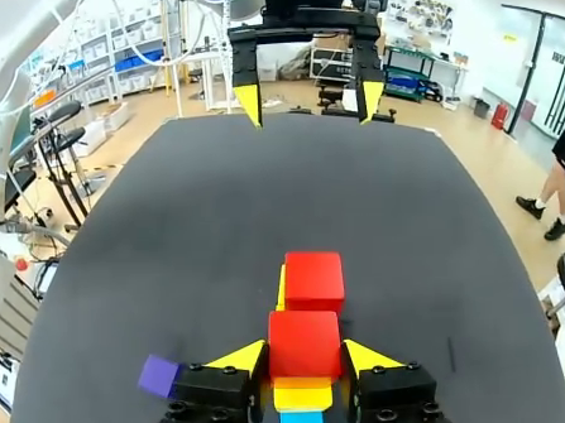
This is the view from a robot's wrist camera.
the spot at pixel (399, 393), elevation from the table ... 155 millimeters.
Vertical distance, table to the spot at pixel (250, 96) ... 166 millimeters.
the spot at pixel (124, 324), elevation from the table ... 0 millimeters.
